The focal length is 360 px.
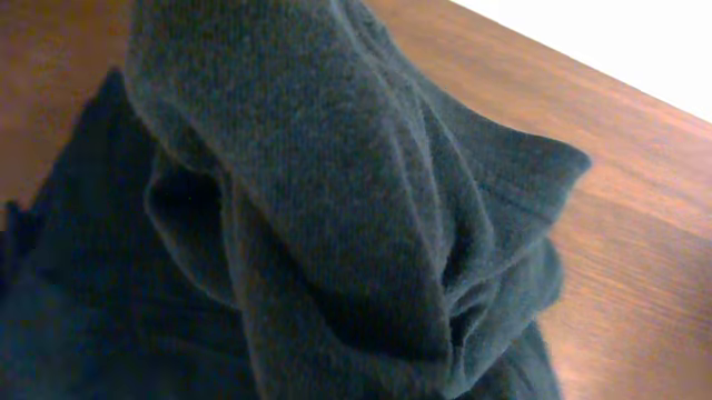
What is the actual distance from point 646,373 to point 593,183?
19.1 centimetres

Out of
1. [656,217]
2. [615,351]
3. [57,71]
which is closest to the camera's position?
[57,71]

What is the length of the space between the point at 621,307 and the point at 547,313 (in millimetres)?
85

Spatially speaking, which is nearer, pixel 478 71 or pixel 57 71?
pixel 57 71

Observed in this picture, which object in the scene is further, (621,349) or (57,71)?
(621,349)

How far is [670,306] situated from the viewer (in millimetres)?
367

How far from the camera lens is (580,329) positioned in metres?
0.340

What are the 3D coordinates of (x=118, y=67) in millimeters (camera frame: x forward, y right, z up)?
(294, -196, 110)

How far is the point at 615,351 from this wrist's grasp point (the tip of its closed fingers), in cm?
36.9

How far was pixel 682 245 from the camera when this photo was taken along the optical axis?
1.263 feet

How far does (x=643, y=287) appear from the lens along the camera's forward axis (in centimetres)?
36.4

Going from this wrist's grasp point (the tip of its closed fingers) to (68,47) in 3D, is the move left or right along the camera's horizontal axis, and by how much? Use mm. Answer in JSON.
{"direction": "left", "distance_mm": 234}

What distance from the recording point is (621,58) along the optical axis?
38.4 centimetres

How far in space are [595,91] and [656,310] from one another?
0.785 ft

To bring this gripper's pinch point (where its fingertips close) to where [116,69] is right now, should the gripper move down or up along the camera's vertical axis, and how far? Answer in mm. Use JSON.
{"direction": "up", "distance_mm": 141}

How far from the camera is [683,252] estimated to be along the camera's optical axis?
1.258ft

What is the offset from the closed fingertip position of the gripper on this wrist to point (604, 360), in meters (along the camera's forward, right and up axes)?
(0.244, 0.235, -0.118)

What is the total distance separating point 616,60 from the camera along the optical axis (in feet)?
1.274

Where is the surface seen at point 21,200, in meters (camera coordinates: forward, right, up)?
(0.260, -0.244, 0.000)

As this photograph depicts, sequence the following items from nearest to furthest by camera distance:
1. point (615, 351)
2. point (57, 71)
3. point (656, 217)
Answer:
point (57, 71), point (615, 351), point (656, 217)

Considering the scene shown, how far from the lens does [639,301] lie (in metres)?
0.360

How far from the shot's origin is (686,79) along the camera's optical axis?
388 millimetres

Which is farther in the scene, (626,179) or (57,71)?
(626,179)

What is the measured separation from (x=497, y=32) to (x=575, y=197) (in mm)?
192

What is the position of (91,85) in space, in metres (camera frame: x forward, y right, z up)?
(0.288, -0.214, 0.094)

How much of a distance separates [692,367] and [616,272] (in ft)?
0.390

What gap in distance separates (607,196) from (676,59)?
156 millimetres
